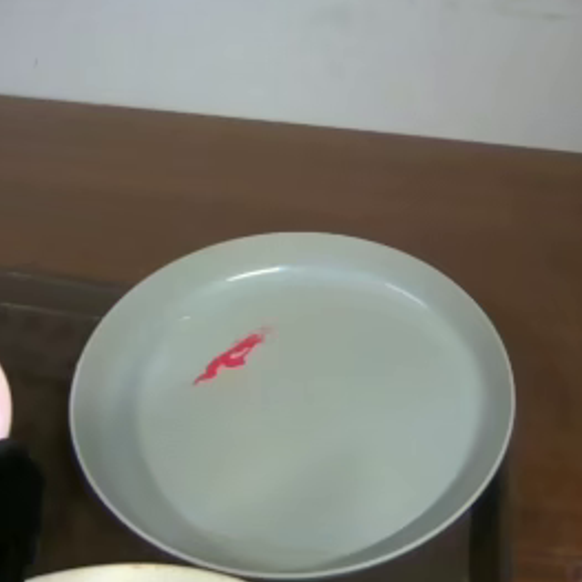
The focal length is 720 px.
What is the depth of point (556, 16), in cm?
57.7
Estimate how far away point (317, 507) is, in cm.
28.5
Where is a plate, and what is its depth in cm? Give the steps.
Position in the image: (293, 386)
Edge pixels: (71, 406), (512, 406)
Apparent size = 512 − 71 = 441 px
True size ≈ 18.6 cm
Distance from the camera = focal length × true size ÷ apparent size = 720 × 18.6 ÷ 441 = 30.4 cm
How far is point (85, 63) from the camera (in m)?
0.625
